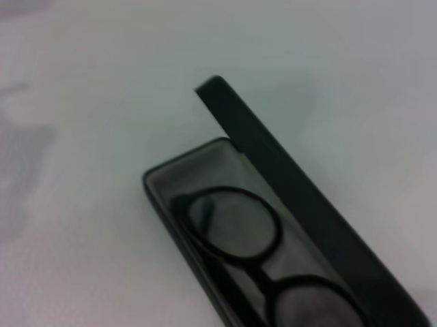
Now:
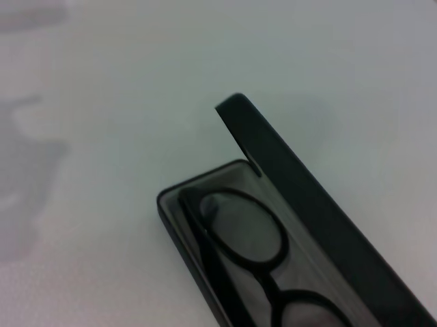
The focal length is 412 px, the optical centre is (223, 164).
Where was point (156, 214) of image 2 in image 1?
[142, 193]
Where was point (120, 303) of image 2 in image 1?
[111, 275]
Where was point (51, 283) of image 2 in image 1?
[45, 260]
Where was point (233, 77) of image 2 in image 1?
[214, 54]
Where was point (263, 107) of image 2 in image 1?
[243, 83]
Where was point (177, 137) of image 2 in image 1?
[160, 116]
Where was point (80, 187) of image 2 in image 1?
[67, 169]
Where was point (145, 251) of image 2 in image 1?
[133, 227]
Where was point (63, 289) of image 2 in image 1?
[57, 265]
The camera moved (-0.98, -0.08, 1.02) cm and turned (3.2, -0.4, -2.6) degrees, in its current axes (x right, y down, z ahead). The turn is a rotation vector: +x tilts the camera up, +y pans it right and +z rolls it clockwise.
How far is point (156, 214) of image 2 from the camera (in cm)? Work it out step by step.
In image 1: (142, 193)
Lens distortion: small
With the camera's turn undone = (142, 193) rotated by (-3.2, 0.4, 2.6) degrees = (143, 213)
Shift in x = 143 - 156 = -13 px
Pixels from centre = 143 - 223 = -80 px
Depth = (focal length * move right - pixels from centre * move ahead) / shift = (412 * (-0.98) - (-80) * 1.02) / (-13) = (-403.76 - (-81.6)) / (-13) = -322.16 / (-13) = 24.8 cm
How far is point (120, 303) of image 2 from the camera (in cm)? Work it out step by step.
In image 1: (111, 275)
Lens distortion: small
With the camera's turn undone = (111, 275) rotated by (-3.2, 0.4, 2.6) degrees = (107, 295)
Shift in x = 107 - 120 = -13 px
Pixels from centre = 107 - 223 = -116 px
Depth = (focal length * move right - pixels from centre * move ahead) / shift = (412 * (-0.98) - (-116) * 1.02) / (-13) = (-403.76 - (-118.32)) / (-13) = -285.44 / (-13) = 22.0 cm
